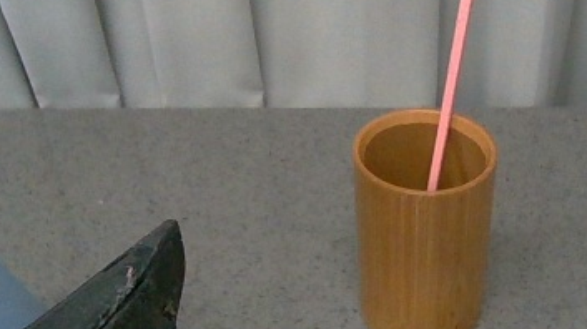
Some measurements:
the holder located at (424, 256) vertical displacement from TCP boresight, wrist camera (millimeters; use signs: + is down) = 194
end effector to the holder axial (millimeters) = 196
